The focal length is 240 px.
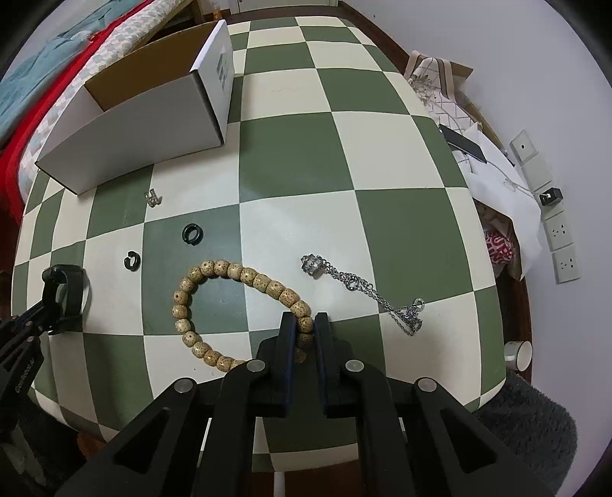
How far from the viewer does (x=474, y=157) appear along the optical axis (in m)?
0.454

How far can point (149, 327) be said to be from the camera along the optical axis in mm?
127

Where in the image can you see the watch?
(67,294)

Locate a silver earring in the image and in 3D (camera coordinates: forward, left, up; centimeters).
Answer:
(152,197), at (14.5, 11.3, 4.6)

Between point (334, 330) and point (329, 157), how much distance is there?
117mm

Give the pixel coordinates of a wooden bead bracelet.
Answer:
(229, 271)

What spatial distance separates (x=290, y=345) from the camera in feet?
0.303

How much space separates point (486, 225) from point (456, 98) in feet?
1.535

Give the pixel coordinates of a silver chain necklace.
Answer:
[367,292]

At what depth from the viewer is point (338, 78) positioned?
183mm

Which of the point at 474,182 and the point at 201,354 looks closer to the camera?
the point at 201,354

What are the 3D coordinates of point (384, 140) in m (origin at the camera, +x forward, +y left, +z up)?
(0.163, -0.064, 0.095)

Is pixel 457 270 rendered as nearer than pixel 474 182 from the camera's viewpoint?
Yes

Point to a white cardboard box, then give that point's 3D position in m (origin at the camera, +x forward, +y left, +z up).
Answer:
[141,114], at (0.105, 0.107, 0.095)

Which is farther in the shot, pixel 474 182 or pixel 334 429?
pixel 474 182

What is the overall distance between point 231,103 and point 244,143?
59 millimetres

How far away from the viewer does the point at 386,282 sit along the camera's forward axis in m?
0.136

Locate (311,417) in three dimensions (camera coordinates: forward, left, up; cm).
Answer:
(11.6, -0.4, -9.3)

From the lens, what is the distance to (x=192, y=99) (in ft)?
0.359

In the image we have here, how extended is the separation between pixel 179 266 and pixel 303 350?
0.093 m

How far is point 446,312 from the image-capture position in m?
0.132

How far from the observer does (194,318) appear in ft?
0.425
